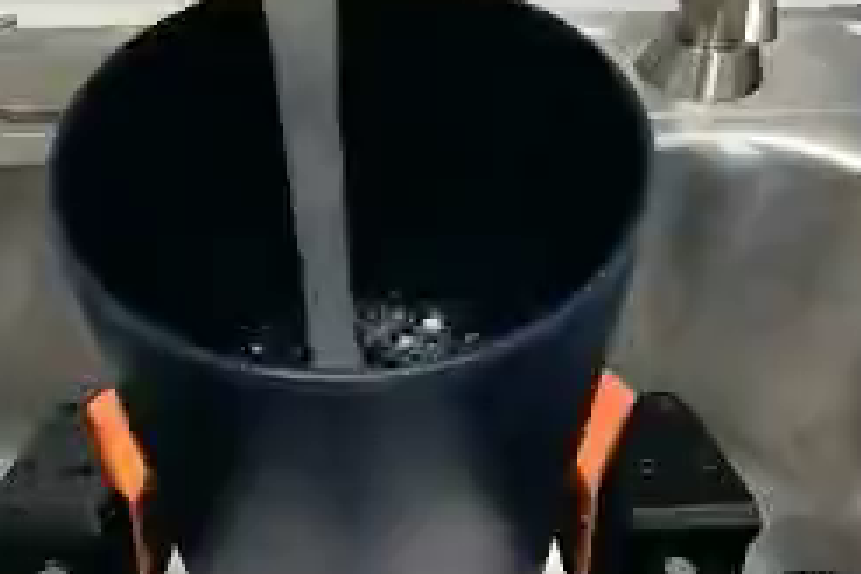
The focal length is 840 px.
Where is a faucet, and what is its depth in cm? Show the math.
Location: (701, 57)
Edge pixels: (676, 2), (776, 35)
Size in the image = √((776 − 676)² + (35 − 2)²) = 105 px
True size ≈ 4.2 cm
Depth = focal length × true size ÷ size in the image = 840 × 4.2 ÷ 105 = 33.6 cm
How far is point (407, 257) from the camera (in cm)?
15.2
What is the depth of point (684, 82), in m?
0.36
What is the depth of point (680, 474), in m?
0.13
